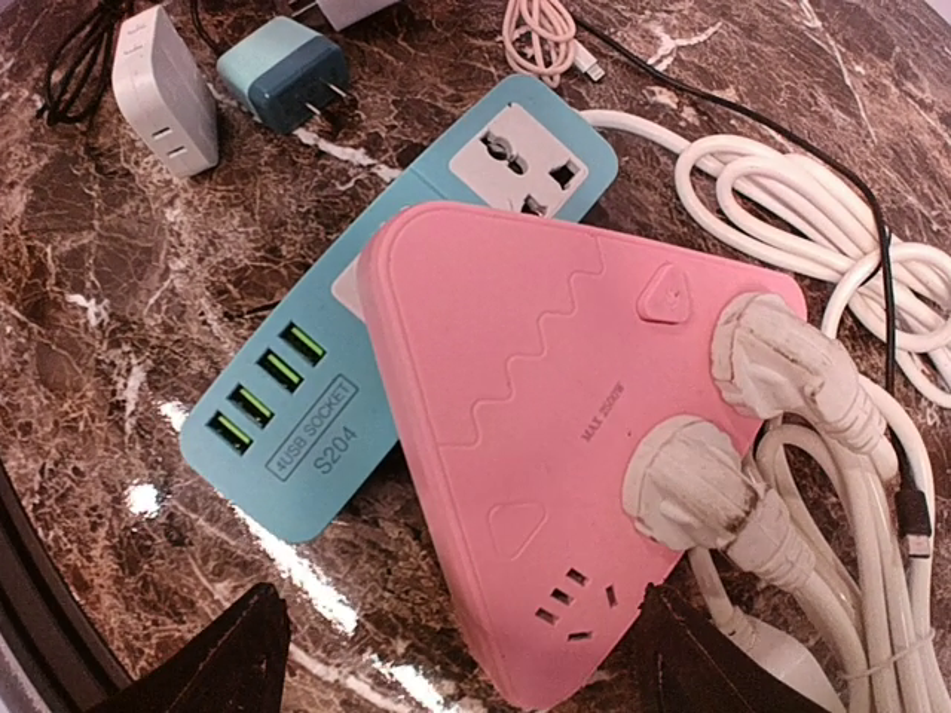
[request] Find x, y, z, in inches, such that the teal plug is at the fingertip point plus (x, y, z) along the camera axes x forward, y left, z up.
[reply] (3.0, 2.7, 6.5)
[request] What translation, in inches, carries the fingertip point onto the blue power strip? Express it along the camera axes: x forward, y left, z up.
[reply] (1.4, 1.8, 1.3)
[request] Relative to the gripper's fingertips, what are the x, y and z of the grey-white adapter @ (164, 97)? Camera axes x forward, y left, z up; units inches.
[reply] (1.8, 4.0, 5.6)
